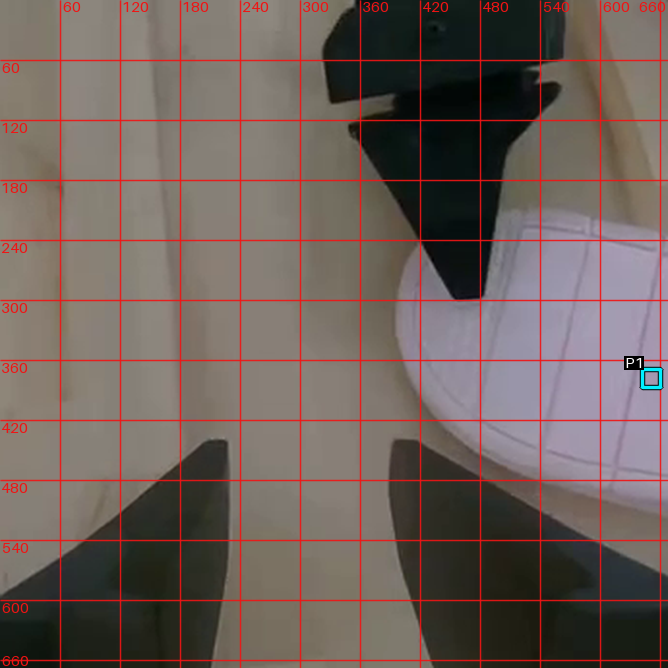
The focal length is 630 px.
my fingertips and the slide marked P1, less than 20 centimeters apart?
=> Yep
